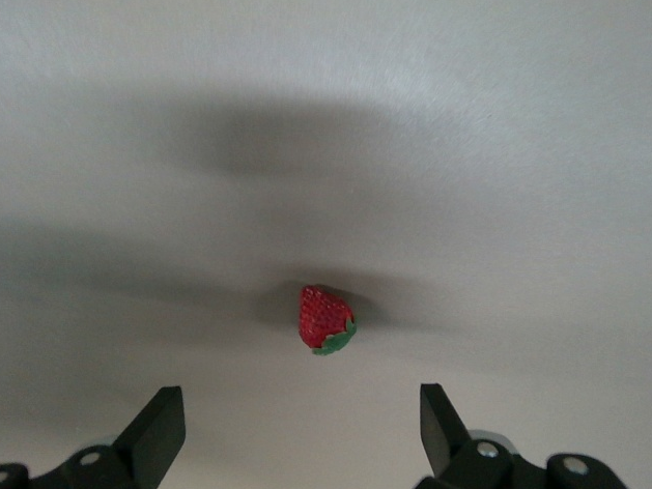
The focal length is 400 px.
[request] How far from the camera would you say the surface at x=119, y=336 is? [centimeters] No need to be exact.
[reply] 24 centimeters
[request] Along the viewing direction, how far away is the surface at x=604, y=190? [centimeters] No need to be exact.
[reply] 20 centimeters
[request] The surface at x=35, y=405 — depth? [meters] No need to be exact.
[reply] 0.26 meters
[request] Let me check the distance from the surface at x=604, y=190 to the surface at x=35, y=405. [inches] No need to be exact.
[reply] 14 inches
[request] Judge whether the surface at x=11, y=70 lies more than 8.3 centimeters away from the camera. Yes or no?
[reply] Yes
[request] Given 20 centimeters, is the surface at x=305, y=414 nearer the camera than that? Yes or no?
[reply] No
